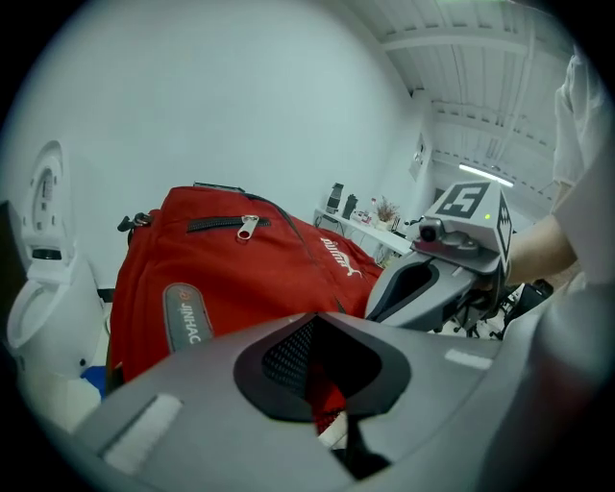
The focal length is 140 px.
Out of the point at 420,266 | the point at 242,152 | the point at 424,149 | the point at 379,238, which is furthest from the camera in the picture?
the point at 424,149

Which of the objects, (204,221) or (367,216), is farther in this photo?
(367,216)

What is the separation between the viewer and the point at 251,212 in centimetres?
17.7

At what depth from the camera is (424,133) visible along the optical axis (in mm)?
1422

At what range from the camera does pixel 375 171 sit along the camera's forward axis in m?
1.486

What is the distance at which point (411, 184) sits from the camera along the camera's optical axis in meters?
1.809

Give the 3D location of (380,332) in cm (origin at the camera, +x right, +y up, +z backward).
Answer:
(4.0, -5.0, -6.9)

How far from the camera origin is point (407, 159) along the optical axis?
146.9 cm

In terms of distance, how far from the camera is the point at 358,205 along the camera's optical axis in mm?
1593

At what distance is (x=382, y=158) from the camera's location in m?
1.463

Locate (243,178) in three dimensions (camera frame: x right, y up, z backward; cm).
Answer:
(-38.7, 39.3, -76.7)

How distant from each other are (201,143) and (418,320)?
966 millimetres

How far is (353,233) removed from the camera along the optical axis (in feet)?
5.049

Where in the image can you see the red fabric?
[328, 401]

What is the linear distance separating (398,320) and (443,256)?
0.085 metres

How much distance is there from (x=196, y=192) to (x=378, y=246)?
2.138m

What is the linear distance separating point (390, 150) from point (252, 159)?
5.534ft

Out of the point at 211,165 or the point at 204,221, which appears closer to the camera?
the point at 204,221
